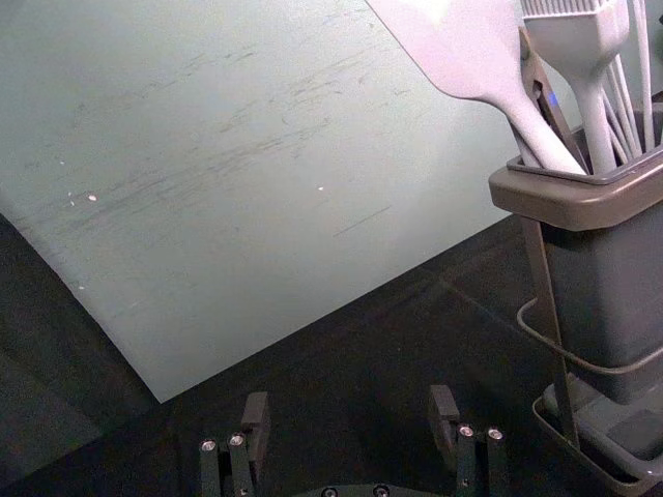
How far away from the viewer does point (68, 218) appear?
1.920 ft

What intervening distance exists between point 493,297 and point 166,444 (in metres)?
0.362

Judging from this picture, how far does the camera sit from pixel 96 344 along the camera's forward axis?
610mm

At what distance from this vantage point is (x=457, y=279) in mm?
462

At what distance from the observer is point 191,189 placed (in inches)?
24.76

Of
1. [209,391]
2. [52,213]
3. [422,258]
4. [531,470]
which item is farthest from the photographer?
[422,258]

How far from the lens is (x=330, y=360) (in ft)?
1.380

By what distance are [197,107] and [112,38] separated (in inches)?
5.23

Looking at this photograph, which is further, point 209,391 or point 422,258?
point 422,258

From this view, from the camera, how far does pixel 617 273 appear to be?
0.164 metres

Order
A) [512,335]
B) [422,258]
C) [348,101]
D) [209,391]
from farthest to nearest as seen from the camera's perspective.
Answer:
[422,258], [348,101], [209,391], [512,335]

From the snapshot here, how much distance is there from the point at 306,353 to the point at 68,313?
1.240 feet

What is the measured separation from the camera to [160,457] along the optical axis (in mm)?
389

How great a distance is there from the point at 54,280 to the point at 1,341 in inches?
3.89

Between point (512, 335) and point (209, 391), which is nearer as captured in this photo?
point (512, 335)

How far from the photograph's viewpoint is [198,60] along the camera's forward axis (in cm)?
57.8

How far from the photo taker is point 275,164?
2.163ft

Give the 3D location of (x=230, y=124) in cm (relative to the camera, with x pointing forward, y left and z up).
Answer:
(61.9, 15.6, 17.9)

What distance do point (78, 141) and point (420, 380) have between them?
0.542 meters

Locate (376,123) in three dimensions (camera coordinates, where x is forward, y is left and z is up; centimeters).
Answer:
(69.6, -7.4, 20.2)

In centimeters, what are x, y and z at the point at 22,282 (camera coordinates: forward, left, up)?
(54.0, 41.6, -5.3)

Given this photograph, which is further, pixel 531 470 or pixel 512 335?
pixel 512 335

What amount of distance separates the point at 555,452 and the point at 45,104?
0.680 metres
